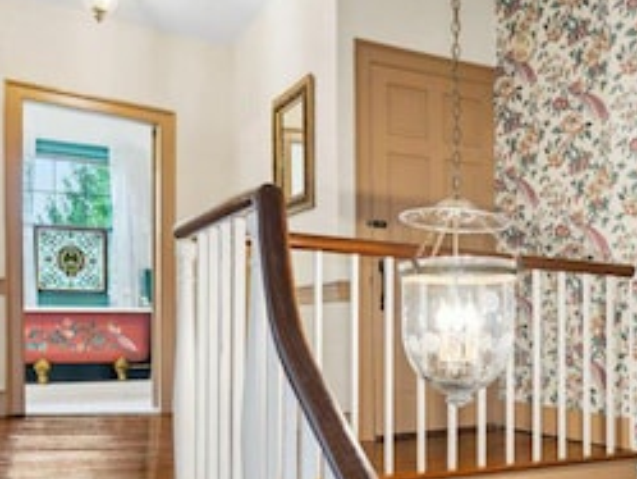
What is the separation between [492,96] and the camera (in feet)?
13.4

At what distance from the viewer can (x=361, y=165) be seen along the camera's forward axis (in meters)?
3.76

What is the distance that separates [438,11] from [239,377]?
278 cm

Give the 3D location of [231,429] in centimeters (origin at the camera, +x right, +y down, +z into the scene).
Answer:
(-22, 52, 201)

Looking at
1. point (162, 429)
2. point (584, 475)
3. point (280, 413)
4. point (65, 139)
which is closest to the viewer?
point (280, 413)

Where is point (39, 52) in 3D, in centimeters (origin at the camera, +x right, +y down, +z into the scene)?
(-162, -111, 505)

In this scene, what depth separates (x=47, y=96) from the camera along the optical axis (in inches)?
198

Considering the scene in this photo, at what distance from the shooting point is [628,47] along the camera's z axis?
3.15 m

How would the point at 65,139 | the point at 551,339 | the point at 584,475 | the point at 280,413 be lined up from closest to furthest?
the point at 280,413, the point at 584,475, the point at 551,339, the point at 65,139

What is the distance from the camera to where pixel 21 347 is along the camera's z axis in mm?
4838

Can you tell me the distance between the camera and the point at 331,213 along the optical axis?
12.2 ft

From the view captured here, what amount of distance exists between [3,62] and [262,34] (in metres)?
1.53

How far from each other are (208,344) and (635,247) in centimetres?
196

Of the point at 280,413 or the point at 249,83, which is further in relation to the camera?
the point at 249,83

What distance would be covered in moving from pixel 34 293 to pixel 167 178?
4994 mm

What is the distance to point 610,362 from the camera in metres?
2.88

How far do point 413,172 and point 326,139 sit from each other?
48 cm

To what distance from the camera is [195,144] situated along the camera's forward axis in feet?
17.4

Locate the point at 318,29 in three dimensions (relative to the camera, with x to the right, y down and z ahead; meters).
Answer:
(0.04, -1.09, 3.98)

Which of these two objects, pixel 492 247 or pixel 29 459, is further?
pixel 492 247

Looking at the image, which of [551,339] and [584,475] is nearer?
[584,475]

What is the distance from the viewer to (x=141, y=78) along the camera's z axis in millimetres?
5251

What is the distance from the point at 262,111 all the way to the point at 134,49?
1.02 m
